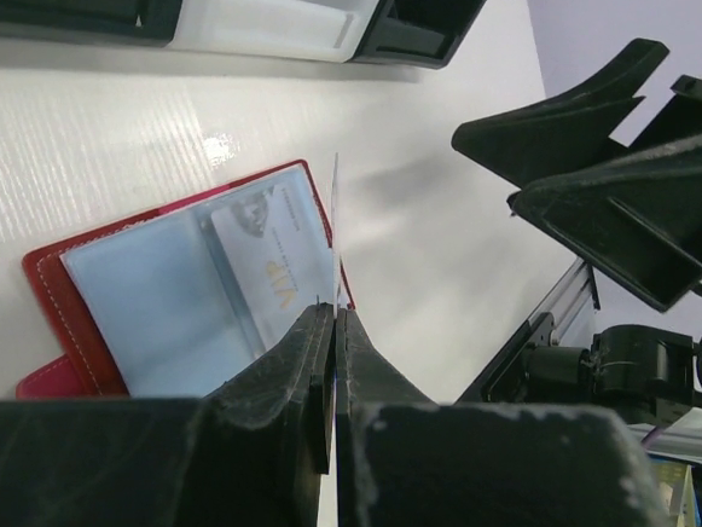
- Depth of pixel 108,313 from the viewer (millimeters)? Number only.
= 187
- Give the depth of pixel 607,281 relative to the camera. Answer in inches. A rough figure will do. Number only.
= 28
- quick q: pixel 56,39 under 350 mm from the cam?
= Yes
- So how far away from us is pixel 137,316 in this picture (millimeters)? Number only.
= 197
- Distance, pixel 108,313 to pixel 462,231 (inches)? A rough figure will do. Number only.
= 12
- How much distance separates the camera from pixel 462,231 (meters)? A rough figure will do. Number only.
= 0.43
